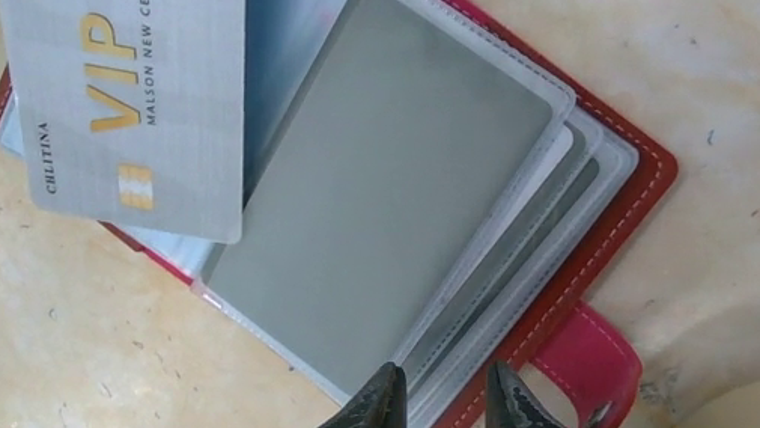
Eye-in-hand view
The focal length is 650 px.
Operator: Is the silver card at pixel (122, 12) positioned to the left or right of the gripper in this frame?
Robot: left
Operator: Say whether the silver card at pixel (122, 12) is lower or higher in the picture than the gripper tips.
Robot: higher
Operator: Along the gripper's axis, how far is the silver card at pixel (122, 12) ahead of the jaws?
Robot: 5.7 cm
